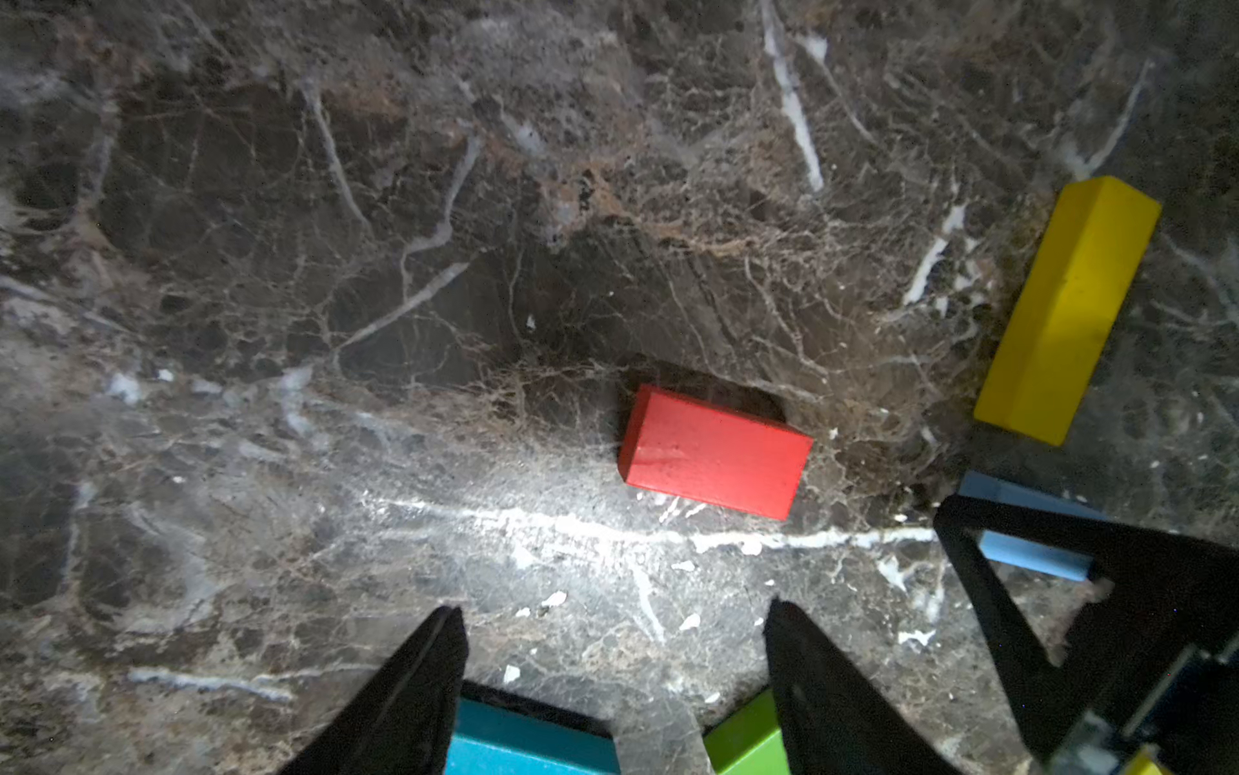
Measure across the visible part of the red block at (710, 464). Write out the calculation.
Real size ≈ 3.0 cm
Opposite edges: (699, 501), (727, 409)
Apparent size = √((727 - 699)² + (501 - 409)²) = 96 px
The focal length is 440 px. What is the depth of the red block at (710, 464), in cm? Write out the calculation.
Distance from the camera = focal length · real size / apparent size = 440 · 3.0 / 96 = 13.8 cm
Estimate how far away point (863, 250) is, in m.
0.15
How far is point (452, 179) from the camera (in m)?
0.13
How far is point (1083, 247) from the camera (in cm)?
15.4
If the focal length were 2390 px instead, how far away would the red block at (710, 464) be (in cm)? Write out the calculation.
Distance from the camera = focal length · real size / apparent size = 2390 · 3.0 / 96 = 74.7 cm
